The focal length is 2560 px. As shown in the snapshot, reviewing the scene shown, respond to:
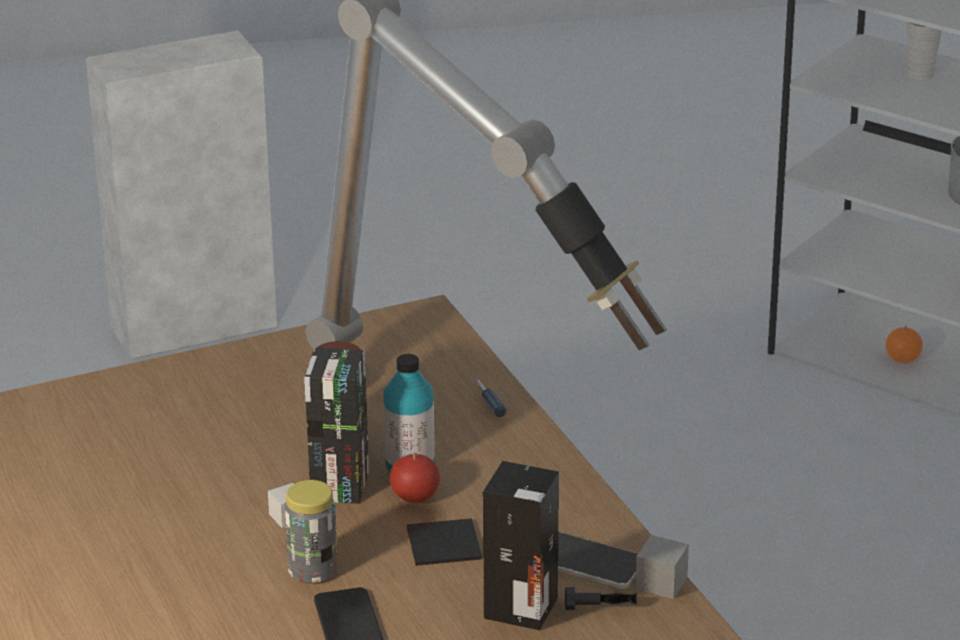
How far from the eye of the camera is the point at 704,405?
4.934 meters

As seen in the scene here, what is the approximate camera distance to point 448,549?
10.834ft

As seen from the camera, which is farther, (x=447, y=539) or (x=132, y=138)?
(x=132, y=138)

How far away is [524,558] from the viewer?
3114 mm

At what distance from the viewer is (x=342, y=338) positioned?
3.582 metres

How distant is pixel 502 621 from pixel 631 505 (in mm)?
1489

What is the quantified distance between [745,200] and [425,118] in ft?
2.746

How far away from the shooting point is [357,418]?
3346 millimetres

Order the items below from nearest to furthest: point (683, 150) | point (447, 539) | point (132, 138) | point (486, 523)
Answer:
point (486, 523)
point (447, 539)
point (132, 138)
point (683, 150)

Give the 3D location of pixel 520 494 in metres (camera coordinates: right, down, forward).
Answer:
(0.049, 0.210, 3.078)

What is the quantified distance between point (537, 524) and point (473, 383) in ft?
2.003

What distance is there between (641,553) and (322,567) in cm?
40.3

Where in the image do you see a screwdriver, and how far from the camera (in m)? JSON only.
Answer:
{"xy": [492, 401], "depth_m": 3.592}

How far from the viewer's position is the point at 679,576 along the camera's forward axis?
126.79 inches

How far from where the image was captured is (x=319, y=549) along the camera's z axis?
3.219 metres

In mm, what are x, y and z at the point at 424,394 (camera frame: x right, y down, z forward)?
(-74, 99, 3408)

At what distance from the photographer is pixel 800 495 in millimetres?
4665

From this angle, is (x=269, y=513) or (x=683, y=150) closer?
(x=269, y=513)

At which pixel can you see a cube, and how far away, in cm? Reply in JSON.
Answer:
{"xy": [662, 566], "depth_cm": 319.9}
